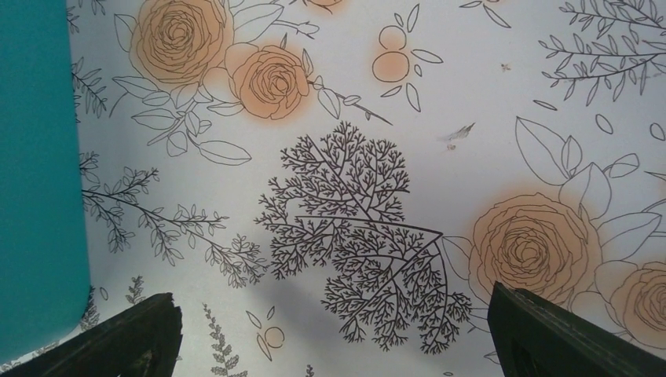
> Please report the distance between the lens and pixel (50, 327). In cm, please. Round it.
around 11cm
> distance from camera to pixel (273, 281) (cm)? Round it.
around 12cm
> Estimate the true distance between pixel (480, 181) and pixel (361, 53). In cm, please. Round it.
around 6cm
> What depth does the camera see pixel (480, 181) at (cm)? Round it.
around 11cm
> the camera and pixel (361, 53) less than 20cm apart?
yes
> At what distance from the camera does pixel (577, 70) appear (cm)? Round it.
around 11cm
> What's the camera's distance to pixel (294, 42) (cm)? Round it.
around 12cm
